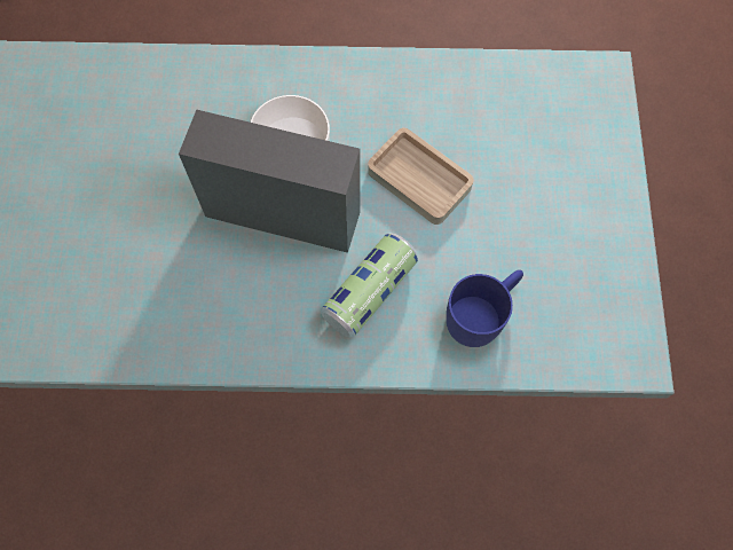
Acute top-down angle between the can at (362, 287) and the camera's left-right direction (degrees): 51
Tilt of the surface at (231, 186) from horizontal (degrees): 90
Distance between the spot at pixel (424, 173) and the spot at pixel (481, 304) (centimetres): 19.5
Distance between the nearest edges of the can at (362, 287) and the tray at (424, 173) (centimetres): 5.9
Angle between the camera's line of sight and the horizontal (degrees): 69
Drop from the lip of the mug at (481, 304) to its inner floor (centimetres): 6.6
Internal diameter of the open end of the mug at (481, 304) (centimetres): 7.0
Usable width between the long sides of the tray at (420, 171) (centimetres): 6.6
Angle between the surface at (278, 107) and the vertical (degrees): 4
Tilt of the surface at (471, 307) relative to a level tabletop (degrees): 0
